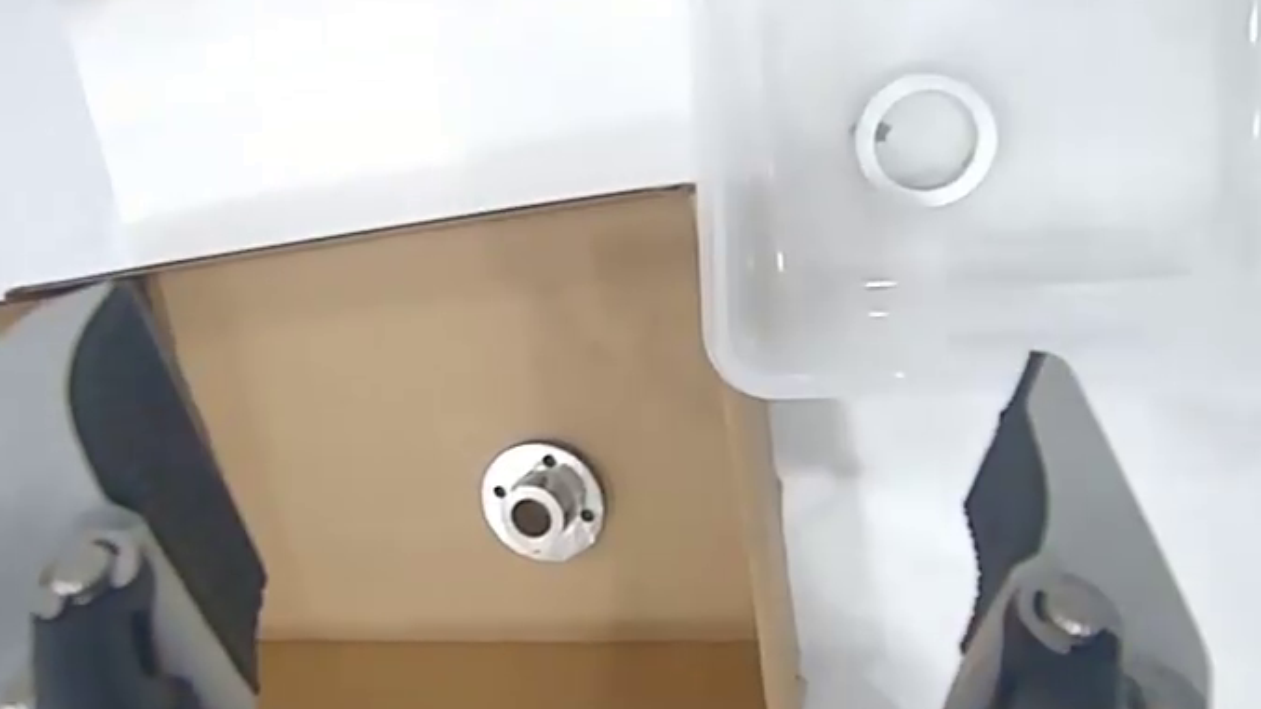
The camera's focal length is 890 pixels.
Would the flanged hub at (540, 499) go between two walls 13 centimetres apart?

yes

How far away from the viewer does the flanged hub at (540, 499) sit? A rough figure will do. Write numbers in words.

thirty-nine centimetres

